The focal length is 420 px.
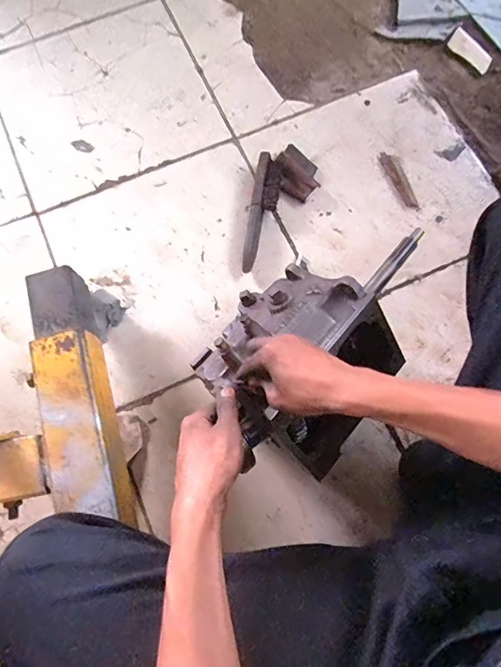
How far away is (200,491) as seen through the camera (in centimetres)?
34.1

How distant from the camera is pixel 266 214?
762 millimetres

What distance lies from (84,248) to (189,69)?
438mm

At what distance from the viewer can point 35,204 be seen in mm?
785

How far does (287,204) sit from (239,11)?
0.48 meters

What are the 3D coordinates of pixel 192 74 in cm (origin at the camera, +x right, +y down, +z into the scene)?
(-11.8, -53.0, 86.0)

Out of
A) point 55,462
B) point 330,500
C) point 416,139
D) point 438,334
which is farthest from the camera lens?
point 416,139

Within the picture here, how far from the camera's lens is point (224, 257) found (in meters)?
0.75

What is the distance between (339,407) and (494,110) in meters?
0.77

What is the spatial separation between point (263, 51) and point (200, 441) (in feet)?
2.75

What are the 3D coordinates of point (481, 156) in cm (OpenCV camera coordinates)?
(43.0, -33.1, 78.4)

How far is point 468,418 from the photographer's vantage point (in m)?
0.34

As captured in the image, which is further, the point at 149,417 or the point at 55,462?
the point at 149,417

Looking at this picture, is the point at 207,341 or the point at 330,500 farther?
the point at 207,341

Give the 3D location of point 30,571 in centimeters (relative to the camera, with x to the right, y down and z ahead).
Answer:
(-18.6, 20.2, 35.6)

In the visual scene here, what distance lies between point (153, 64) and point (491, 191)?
2.337 feet

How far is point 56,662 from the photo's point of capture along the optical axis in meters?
0.34

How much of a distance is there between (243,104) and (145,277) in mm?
404

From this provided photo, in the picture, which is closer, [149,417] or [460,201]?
[149,417]

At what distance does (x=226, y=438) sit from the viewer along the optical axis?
0.37 metres

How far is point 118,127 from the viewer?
82.5cm

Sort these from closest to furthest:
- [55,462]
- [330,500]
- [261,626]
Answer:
[261,626]
[55,462]
[330,500]

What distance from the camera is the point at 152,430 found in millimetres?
677
